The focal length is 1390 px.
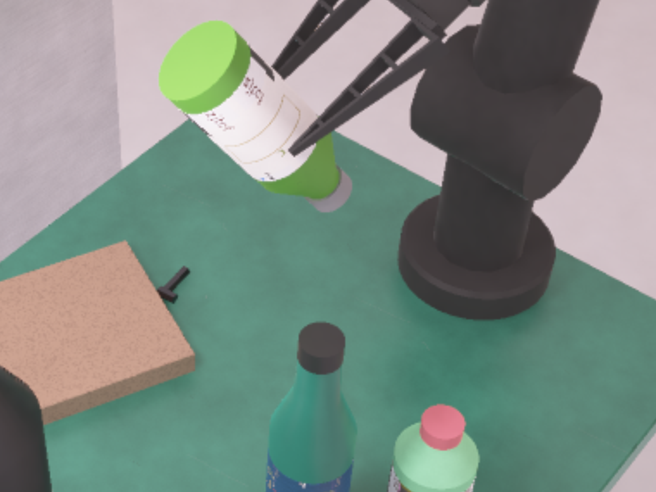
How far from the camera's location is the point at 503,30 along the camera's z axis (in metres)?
1.067

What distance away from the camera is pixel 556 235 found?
250.6cm

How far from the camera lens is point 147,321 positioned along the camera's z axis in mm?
1162

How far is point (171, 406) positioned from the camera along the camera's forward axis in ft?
3.707

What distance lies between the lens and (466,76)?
110.0cm

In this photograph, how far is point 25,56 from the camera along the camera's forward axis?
1.426 metres

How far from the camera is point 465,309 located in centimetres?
120.7

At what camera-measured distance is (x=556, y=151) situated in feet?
3.645
